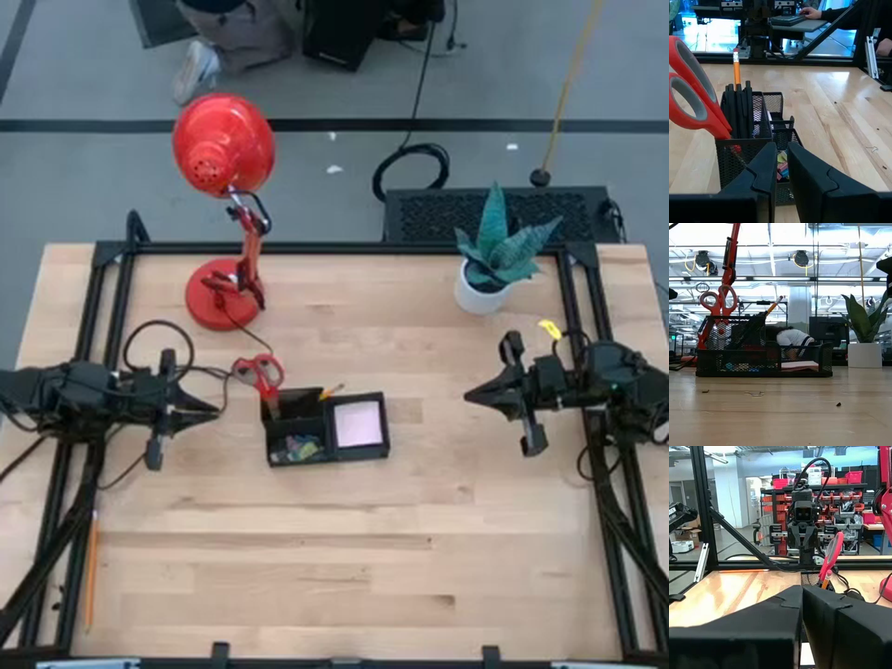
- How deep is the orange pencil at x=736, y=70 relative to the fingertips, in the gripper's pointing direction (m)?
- 0.177m
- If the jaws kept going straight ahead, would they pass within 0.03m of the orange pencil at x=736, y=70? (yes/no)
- No
